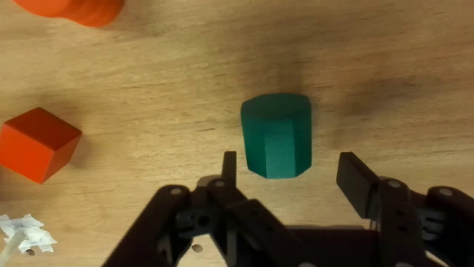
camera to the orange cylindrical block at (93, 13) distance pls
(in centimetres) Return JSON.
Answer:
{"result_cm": 13.5}
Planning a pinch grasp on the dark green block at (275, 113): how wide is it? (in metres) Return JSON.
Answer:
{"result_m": 0.036}
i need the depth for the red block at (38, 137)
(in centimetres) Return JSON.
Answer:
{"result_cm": 16.7}
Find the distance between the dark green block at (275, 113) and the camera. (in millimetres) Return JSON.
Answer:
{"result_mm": 138}
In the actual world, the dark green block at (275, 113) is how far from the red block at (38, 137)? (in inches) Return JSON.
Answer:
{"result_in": 5.7}
